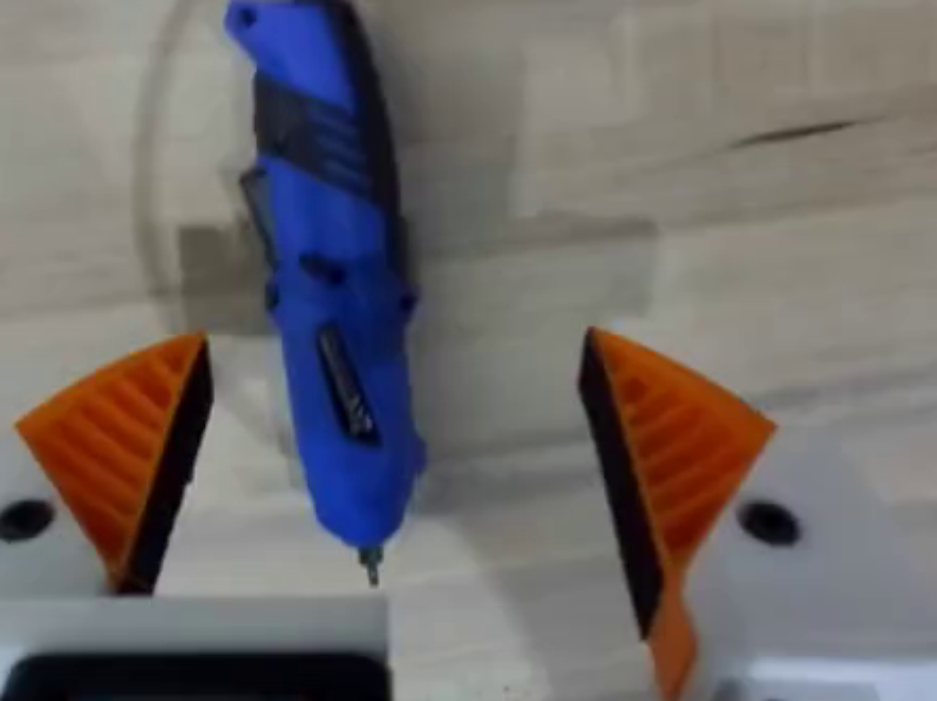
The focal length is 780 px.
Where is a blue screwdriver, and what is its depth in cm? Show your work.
Position in the image: (321, 178)
Endpoints: (265, 298), (407, 276)
Span in pixels = sqrt((407 - 265)**2 + (298 - 276)**2) = 144 px
Actual span ~ 5.2 cm
Distance from the camera = focal length * actual span / span in pixels = 780 * 5.2 / 144 = 28.2 cm
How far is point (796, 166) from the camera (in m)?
0.314
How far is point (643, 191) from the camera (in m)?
0.311
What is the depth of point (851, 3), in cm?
29.7
